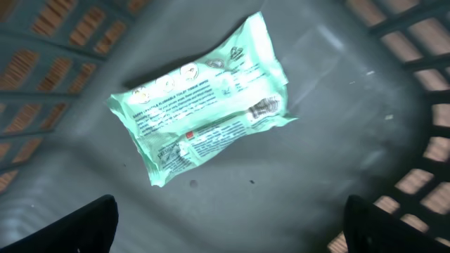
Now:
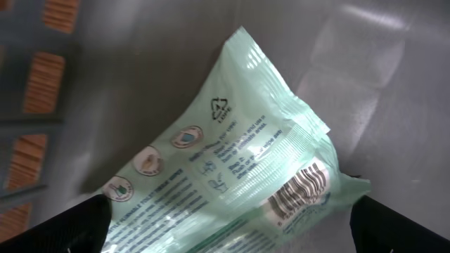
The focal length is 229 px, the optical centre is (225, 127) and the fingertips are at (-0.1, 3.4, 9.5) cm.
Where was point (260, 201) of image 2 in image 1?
[245, 106]
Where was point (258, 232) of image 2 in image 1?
[240, 122]
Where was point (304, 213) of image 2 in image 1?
[264, 120]
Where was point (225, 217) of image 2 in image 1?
[224, 112]
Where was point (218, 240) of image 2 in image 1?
[216, 124]
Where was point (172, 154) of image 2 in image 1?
[205, 70]
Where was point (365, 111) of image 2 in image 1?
[309, 86]
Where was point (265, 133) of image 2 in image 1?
[257, 72]
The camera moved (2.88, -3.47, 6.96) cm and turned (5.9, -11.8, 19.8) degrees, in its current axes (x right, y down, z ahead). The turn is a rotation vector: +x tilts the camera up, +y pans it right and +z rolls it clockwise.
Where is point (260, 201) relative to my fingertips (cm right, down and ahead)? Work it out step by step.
In image 1: (245, 106)
Lens distortion: small
Without the rotation = (245, 106) rotated by (-5.9, 11.8, -19.8) degrees = (288, 115)
Parallax in y = 115 - 201 = -86 px
Pixels from centre = 115 - 127 = -12 px
Depth = (focal length * move down - pixels from centre * move ahead) / parallax = (229 * (-3.47) - (-12) * 6.96) / (-86) = (-794.63 - (-83.52)) / (-86) = -711.11 / (-86) = 8.3 cm
Right of the camera = (x - centre x) * depth / focal length = (260 - 225) * 8.3 / 229 = 1.3 cm
Down from the camera = (y - centre y) * depth / focal length = (201 - 127) * 8.3 / 229 = 2.7 cm
From the fingertips = (right, down, depth) - fingertips = (1.3, 2.7, 8.3) - (-0.1, 3.4, 9.5) = (1.4, -0.7, -1.2) cm
Is that point where the fingertips would close? maybe
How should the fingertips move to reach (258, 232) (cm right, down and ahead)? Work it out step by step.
In image 1: (240, 122)
Lens distortion: small
Without the rotation = (240, 122) rotated by (-5.9, 11.8, -19.8) degrees = (289, 132)
Parallax in y = 132 - 232 = -100 px
Pixels from centre = 132 - 127 = 5 px
Depth = (focal length * move down - pixels from centre * move ahead) / parallax = (229 * (-3.47) - 5 * 6.96) / (-100) = (-794.63 - 34.8) / (-100) = -829.43 / (-100) = 8.3 cm
Right of the camera = (x - centre x) * depth / focal length = (258 - 225) * 8.3 / 229 = 1.2 cm
Down from the camera = (y - centre y) * depth / focal length = (232 - 127) * 8.3 / 229 = 3.8 cm
From the fingertips = (right, down, depth) - fingertips = (1.2, 3.8, 8.3) - (-0.1, 3.4, 9.5) = (1.3, 0.4, -1.2) cm
Is that point where the fingertips would close? yes
